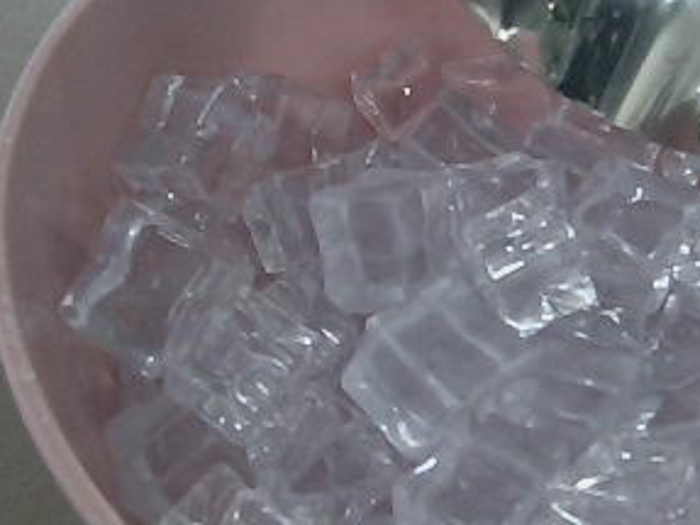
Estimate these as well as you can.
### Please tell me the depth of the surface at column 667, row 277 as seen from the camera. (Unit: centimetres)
About 22.1 centimetres

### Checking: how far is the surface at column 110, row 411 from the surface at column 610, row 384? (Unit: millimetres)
About 88 millimetres

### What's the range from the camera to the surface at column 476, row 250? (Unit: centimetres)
About 21.7 centimetres

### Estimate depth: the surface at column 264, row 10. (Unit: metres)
About 0.251 metres

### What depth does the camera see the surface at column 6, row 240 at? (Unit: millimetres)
About 181 millimetres

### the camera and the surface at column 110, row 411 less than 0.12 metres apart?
No

